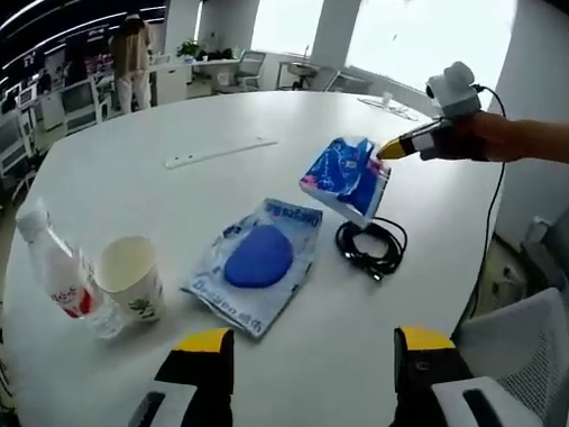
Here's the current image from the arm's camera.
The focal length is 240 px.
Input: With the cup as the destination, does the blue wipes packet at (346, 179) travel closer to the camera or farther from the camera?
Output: Closer
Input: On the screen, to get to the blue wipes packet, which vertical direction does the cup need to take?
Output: Up
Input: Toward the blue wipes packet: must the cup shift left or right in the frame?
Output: Right
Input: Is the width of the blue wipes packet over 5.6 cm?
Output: Yep
